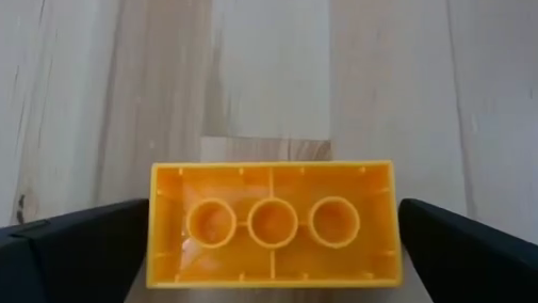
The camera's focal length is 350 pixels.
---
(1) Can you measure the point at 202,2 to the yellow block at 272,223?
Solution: approx. 7.9 centimetres
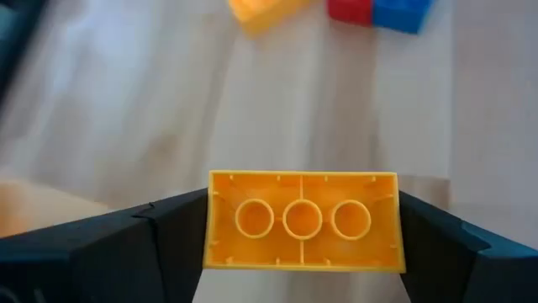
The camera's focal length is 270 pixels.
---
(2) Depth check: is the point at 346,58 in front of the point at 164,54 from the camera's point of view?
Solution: yes
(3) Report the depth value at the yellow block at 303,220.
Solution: approx. 9.0 centimetres
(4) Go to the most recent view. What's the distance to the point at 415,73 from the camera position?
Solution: approx. 16.7 centimetres
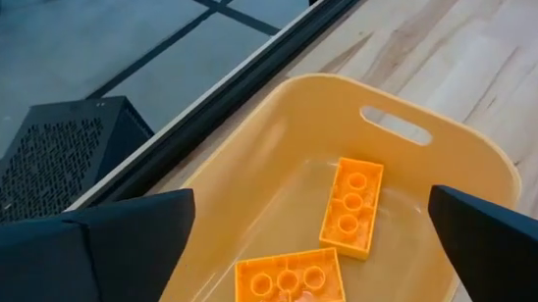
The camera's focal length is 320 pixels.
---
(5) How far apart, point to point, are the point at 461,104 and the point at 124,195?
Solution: approx. 29.2 centimetres
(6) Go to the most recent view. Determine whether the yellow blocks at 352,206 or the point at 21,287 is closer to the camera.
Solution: the point at 21,287
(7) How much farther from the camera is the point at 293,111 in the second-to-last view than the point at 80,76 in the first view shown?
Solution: 7.3 centimetres
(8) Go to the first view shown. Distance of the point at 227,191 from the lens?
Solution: approx. 9.3 centimetres
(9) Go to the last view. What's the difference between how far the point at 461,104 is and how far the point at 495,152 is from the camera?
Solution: approx. 11.2 centimetres
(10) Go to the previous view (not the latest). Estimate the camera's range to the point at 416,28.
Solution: approx. 17.0 centimetres
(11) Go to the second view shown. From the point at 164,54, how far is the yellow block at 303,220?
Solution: approx. 20.8 centimetres
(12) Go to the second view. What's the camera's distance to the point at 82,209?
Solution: approx. 20.7 centimetres
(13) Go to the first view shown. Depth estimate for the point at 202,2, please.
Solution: approx. 11.8 centimetres
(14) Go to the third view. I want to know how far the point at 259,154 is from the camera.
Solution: approx. 20.7 centimetres
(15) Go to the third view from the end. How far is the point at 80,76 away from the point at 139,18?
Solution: approx. 2.8 centimetres
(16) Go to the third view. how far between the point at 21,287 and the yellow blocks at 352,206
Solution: approx. 19.1 centimetres
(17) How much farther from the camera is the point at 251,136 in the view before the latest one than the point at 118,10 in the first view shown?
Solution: 7.1 centimetres
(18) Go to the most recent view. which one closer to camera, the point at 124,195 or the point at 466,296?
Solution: the point at 466,296
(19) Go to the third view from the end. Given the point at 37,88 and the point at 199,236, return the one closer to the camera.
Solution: the point at 199,236
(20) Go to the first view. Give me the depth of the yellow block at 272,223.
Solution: approx. 8.9 centimetres
